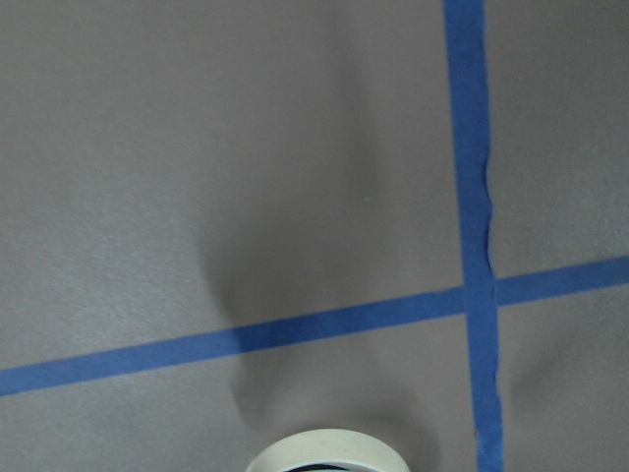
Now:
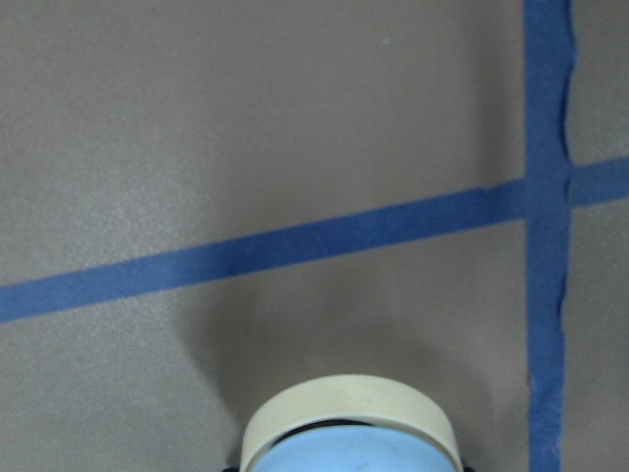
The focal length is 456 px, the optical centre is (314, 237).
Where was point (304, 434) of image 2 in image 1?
out of view
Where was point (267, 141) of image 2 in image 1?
[280, 252]
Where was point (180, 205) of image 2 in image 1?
[212, 295]
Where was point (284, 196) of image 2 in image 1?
[290, 290]
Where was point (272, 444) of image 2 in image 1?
out of view
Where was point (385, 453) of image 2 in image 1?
out of view
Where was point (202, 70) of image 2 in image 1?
[237, 204]
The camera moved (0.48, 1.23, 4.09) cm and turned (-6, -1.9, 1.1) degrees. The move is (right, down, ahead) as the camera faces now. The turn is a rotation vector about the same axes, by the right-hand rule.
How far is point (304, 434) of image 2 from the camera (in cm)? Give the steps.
Same point in image 1: out of view, so can't triangulate
Estimated depth ~ 11.4 cm
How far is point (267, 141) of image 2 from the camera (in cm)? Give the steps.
Same point in image 1: (280, 252)
Lens distortion: small
With the camera's turn undone = (280, 252) rotated by (6, 1.9, -1.1) degrees = (295, 205)
Disparity in y = 205 - 141 = 64 px
Pixels from centre = 205 - 237 = -32 px
Depth = (focal length * move down - pixels from centre * move ahead) / disparity = (456 * 1.23 - (-32) * 4.09) / 64 = (560.88 - (-130.88)) / 64 = 691.76 / 64 = 10.8 cm
